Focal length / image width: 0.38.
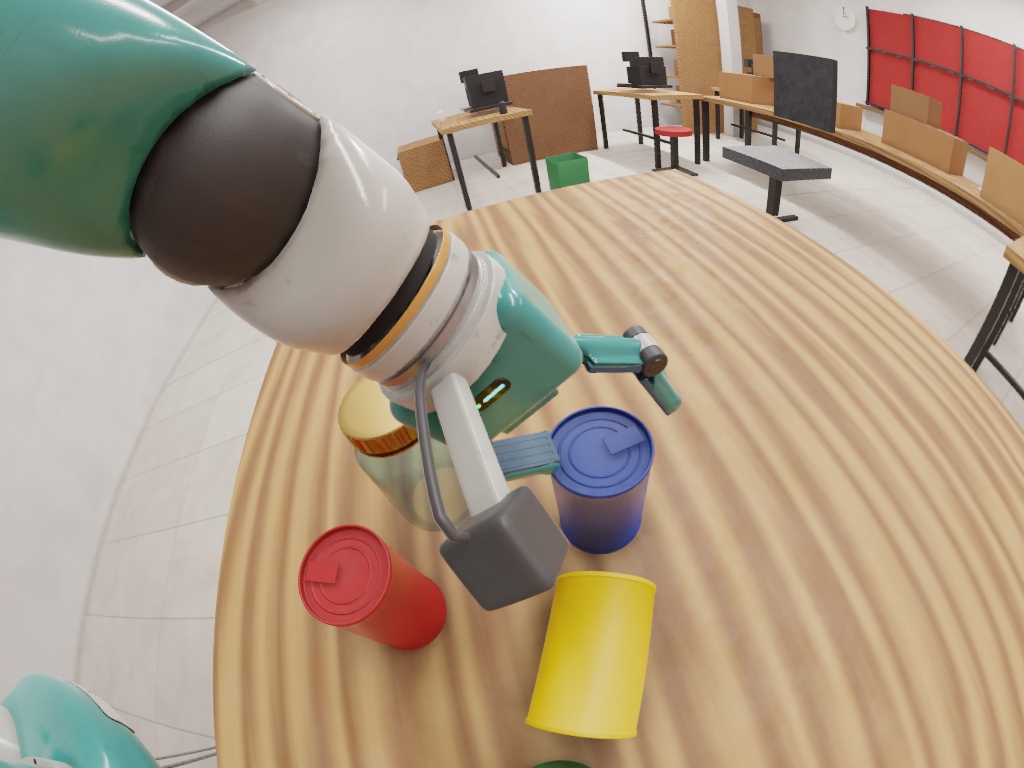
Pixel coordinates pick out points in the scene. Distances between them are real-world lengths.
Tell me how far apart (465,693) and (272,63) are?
6410 millimetres

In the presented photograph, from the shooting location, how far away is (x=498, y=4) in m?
3.575

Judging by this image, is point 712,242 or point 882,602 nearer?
point 882,602

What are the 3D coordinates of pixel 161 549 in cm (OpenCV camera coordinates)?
(-175.7, 82.9, 127.0)

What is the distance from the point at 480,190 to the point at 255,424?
3836 mm

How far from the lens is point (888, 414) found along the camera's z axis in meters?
0.284

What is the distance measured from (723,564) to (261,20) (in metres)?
6.655

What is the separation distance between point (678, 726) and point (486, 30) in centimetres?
630.6

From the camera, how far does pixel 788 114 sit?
173.0 centimetres

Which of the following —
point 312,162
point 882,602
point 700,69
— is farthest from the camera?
point 700,69

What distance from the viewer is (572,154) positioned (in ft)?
9.909

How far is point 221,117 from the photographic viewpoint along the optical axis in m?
0.063

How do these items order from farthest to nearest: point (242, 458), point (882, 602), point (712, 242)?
point (712, 242), point (242, 458), point (882, 602)

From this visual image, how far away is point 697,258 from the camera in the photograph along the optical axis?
0.546 m

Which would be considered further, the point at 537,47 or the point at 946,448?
the point at 537,47

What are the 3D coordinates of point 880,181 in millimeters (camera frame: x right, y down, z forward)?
(4770, -2621, 2939)

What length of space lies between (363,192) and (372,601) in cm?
20.4

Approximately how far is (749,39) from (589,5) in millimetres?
2512

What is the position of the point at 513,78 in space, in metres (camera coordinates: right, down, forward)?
(0.017, -3.486, 3.512)

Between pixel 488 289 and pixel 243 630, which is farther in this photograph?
pixel 243 630

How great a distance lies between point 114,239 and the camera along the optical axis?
0.204 feet

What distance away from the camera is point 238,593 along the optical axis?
0.953 feet

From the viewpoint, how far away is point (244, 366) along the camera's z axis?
2233 millimetres
